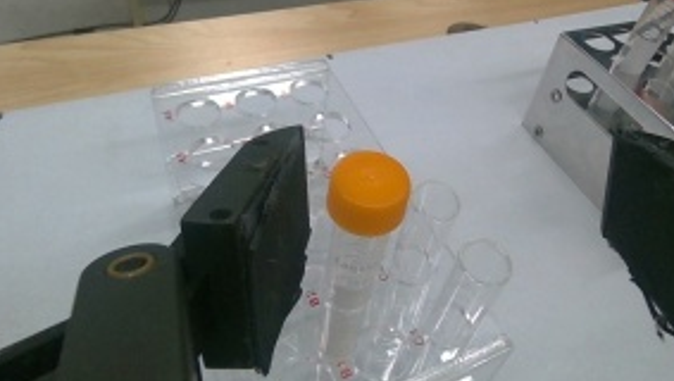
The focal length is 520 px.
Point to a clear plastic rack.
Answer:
(258, 110)

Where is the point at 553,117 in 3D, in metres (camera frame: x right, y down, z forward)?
(0.135, -0.045, 0.306)

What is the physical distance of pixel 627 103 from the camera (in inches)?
9.96

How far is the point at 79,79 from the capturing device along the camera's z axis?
36.4cm

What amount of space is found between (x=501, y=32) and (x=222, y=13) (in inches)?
54.24

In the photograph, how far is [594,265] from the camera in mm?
265

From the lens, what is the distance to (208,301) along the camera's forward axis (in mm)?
78

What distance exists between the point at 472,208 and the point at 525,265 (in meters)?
0.04

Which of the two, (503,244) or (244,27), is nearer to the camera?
(503,244)

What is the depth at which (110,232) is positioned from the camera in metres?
0.26

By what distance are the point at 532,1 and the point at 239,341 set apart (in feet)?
1.71

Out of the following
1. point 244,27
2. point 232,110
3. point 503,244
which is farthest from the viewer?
point 244,27

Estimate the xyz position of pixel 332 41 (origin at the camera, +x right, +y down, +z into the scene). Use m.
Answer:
(-0.003, -0.122, 0.420)

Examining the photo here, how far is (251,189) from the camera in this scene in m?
0.08

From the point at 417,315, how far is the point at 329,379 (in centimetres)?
3.4

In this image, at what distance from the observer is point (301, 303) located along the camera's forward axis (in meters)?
0.17

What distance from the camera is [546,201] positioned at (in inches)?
11.56

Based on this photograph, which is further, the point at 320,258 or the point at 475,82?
the point at 475,82

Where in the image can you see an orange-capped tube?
(367, 229)
